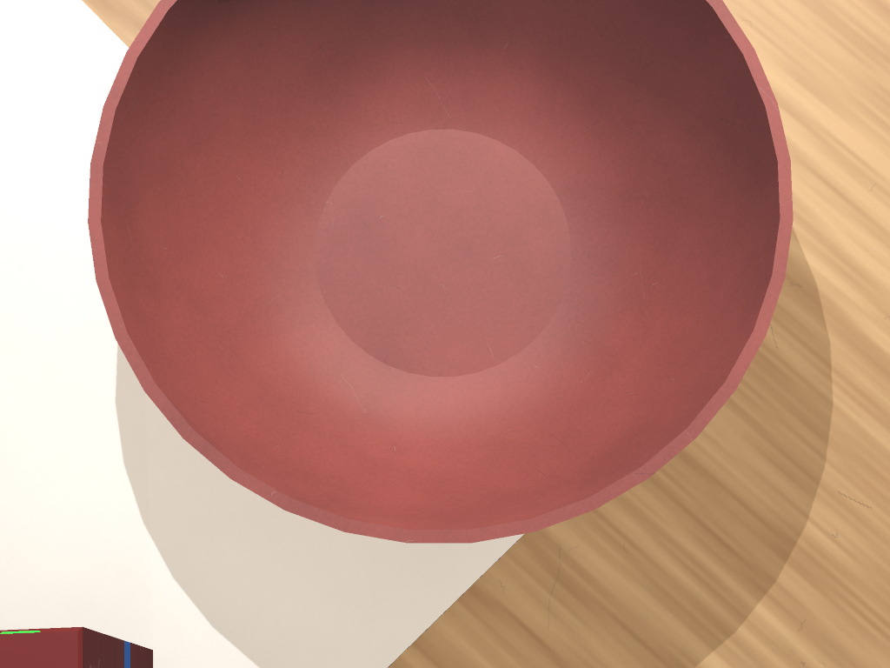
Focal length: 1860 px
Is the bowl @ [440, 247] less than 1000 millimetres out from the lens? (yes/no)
yes
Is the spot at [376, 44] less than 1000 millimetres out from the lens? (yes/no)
yes
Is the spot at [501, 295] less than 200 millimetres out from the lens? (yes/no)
no
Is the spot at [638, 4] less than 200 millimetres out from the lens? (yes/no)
no
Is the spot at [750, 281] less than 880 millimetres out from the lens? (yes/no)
yes
